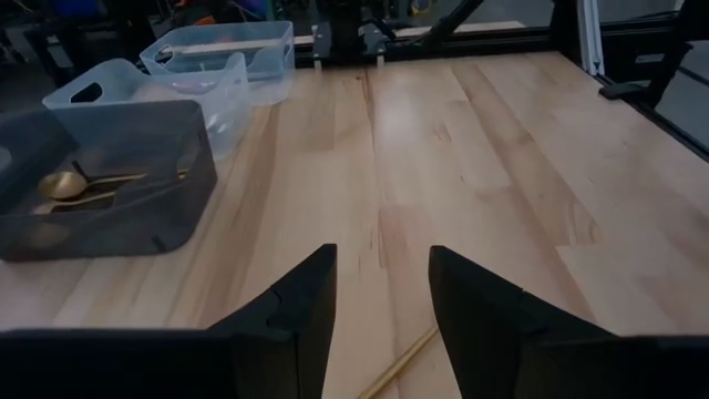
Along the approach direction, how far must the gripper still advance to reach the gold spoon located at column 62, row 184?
approx. 25.7cm
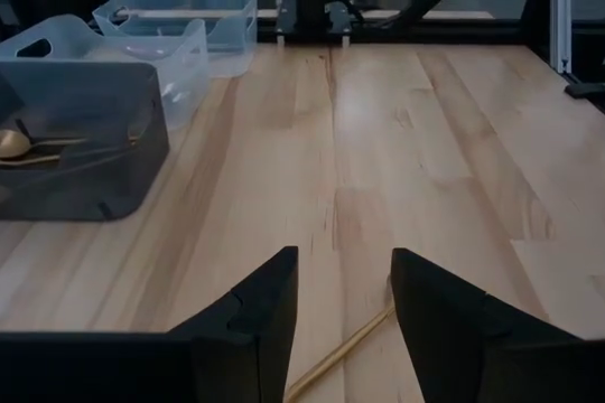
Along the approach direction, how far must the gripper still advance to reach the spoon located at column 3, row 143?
approx. 25.9cm
